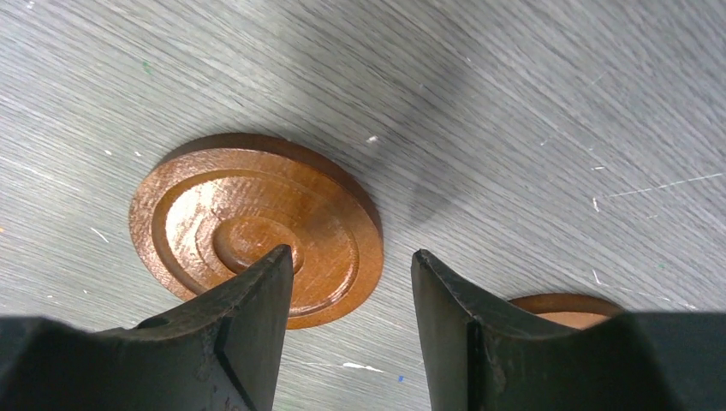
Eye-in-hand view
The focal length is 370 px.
the ringed coaster seen at (x=243, y=193) L/R of the jaws: Left
forward distance from the jaw tips along the tool axis to the ringed coaster seen at (x=243, y=193): 1.4 centimeters
